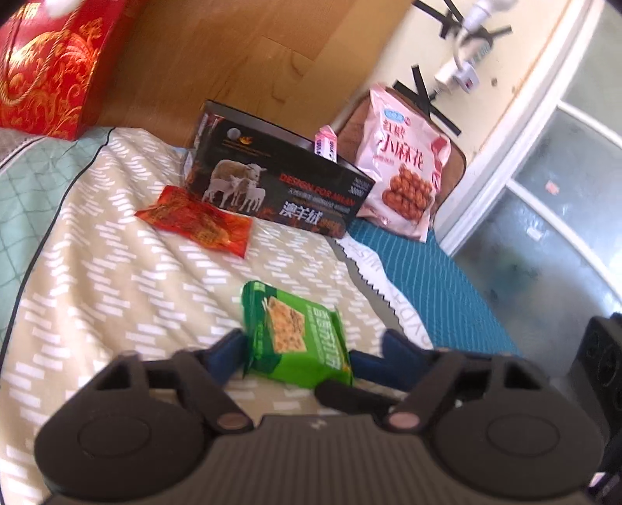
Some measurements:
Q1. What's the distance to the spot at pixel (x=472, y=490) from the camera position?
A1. 0.03 metres

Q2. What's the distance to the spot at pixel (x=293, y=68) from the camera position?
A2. 0.35 metres

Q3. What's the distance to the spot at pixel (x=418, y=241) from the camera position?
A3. 0.53 metres

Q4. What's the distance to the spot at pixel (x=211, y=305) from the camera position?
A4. 0.16 metres

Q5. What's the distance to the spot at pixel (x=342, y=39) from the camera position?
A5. 0.33 metres

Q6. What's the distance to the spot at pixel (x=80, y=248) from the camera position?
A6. 0.13 metres

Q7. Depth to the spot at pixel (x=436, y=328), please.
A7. 0.30 metres

